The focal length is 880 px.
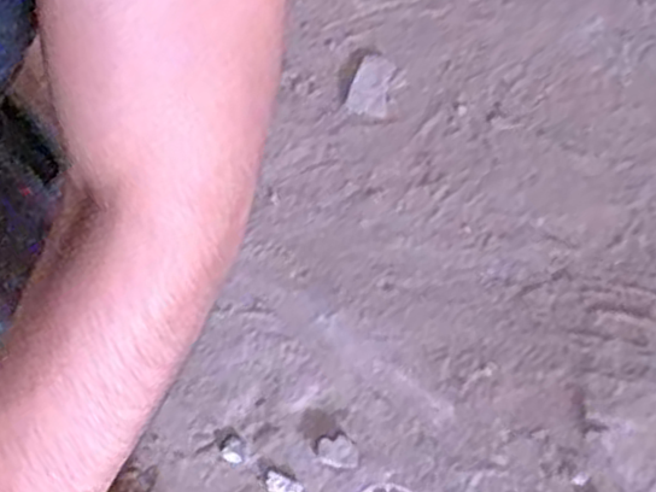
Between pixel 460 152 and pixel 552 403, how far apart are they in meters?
0.218

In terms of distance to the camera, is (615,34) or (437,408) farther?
(615,34)

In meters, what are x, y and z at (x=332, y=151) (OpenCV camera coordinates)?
(0.002, -0.079, 0.741)

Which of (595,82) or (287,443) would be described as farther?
(595,82)

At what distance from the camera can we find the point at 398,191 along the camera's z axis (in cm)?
73.1

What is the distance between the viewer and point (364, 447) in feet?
2.062

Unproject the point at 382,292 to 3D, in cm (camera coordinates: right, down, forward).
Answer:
(4.0, 3.5, 68.9)

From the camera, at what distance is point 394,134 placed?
756mm

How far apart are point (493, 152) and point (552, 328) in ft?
0.513

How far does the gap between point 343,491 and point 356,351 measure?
0.103 meters

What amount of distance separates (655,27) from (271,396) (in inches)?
18.90

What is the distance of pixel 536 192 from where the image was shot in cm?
74.1

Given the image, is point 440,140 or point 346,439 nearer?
point 346,439

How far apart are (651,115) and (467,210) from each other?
17.5cm

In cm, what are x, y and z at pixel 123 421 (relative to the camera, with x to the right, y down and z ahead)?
(-7.0, 6.0, 29.5)

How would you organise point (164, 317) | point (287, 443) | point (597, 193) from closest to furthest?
point (164, 317)
point (287, 443)
point (597, 193)

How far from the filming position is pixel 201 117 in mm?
253

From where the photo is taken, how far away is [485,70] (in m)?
0.789

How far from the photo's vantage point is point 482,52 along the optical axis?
0.799 m

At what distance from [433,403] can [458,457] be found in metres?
0.042

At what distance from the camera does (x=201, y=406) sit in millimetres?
618

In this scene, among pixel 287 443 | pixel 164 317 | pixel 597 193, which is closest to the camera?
pixel 164 317

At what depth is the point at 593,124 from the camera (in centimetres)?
76.2
